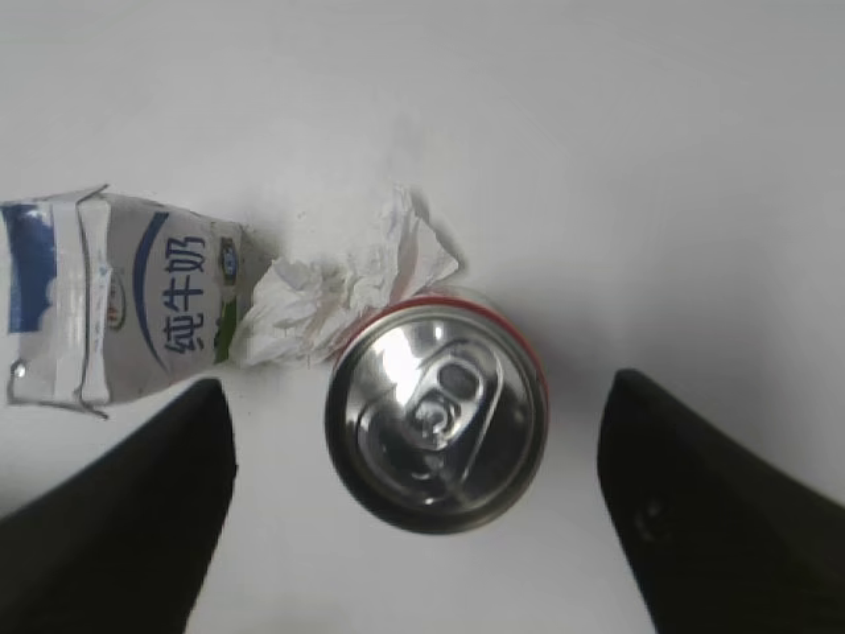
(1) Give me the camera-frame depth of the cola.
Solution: 15.4 centimeters
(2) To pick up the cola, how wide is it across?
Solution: 5.4 centimeters
